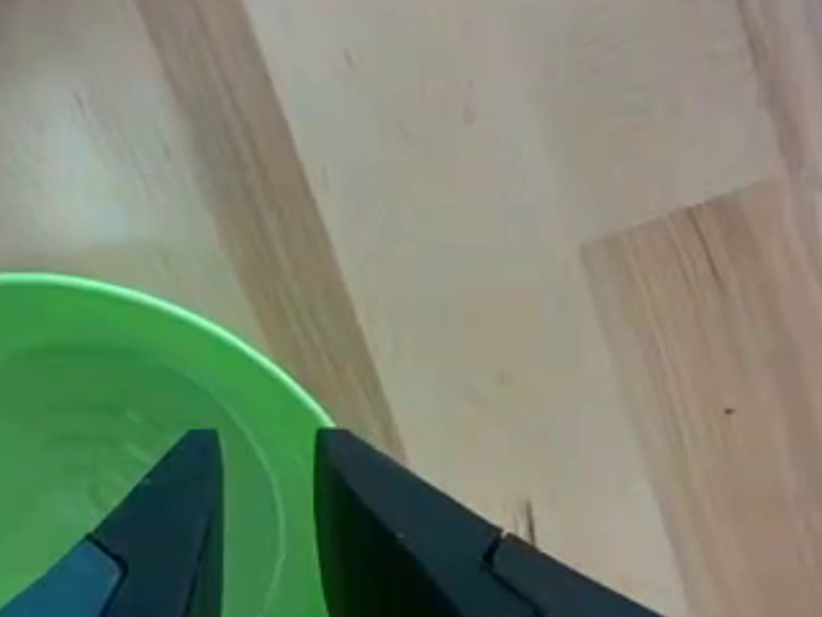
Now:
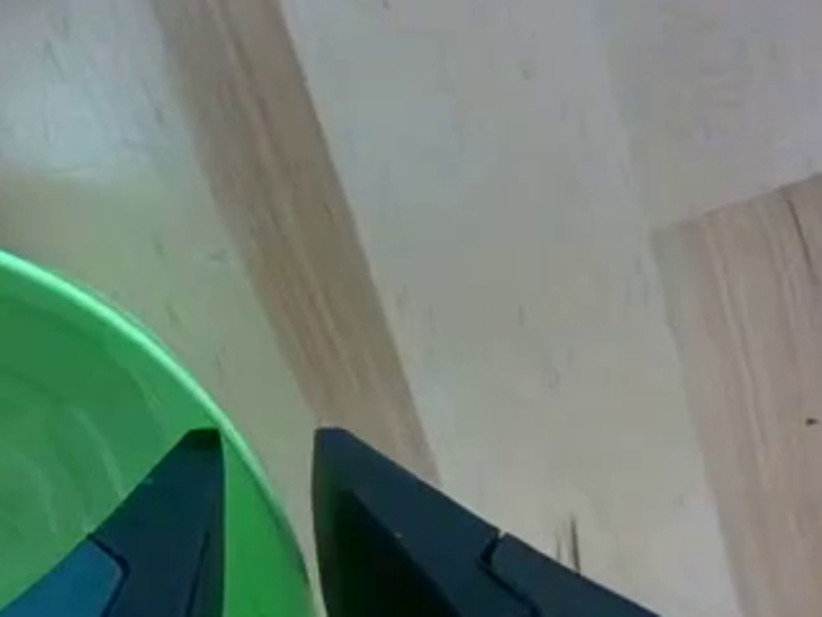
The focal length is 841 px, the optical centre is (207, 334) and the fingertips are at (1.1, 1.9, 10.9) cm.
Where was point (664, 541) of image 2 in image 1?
[611, 522]
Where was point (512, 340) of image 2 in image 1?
[469, 342]
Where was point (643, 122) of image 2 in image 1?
[567, 155]
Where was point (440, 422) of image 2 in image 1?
[410, 418]
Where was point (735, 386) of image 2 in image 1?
[661, 381]
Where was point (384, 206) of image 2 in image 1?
[355, 228]
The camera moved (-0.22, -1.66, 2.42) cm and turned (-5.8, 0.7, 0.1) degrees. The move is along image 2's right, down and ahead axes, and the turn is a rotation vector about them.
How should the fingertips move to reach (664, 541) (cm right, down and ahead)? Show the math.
Match in image 1: (611, 522)
Lens distortion: small
Corrected for the turn = (611, 522) rotated by (5.8, -0.7, -0.1) degrees = (592, 433)
Shift in y = 433 − 541 = -108 px
Pixels from centre = 433 − 334 = 99 px
Depth = (focal length × move down − pixels from centre × move ahead) ÷ shift = (841 × (-1.66) − 99 × 2.42) ÷ (-108) = (-1396.06 − 239.58) ÷ (-108) = -1635.64 ÷ (-108) = 15.1 cm
Right of the camera = (x − centre x) × depth ÷ focal length = (664 − 207) × 15.1 ÷ 841 = 8.2 cm
Down from the camera = (y − centre y) × depth ÷ focal length = (541 − 334) × 15.1 ÷ 841 = 3.7 cm
From the fingertips = (right, down, depth) − fingertips = (8.2, 3.7, 15.1) − (1.1, 1.9, 10.9) = (7.1, 1.8, 4.2) cm
Between the fingers? no
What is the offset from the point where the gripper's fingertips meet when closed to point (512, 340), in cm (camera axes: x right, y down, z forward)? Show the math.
Match in image 1: (469, 342)
Lens distortion: small
Corrected for the turn = (469, 342) rotated by (5.8, -0.7, -0.1) degrees = (459, 256)
Shift in y = 256 − 340 = -84 px
Pixels from centre = 256 − 334 = -78 px
Depth = (focal length × move down − pixels from centre × move ahead) ÷ shift = (841 × (-1.66) − (-78) × 2.42) ÷ (-84) = (-1396.06 − (-188.76)) ÷ (-84) = -1207.3 ÷ (-84) = 14.4 cm
Right of the camera = (x − centre x) × depth ÷ focal length = (512 − 207) × 14.4 ÷ 841 = 5.2 cm
Down from the camera = (y − centre y) × depth ÷ focal length = (340 − 334) × 14.4 ÷ 841 = 0.1 cm
From the fingertips = (right, down, depth) − fingertips = (5.2, 0.1, 14.4) − (1.1, 1.9, 10.9) = (4.1, -1.8, 3.5) cm
Between the fingers? no
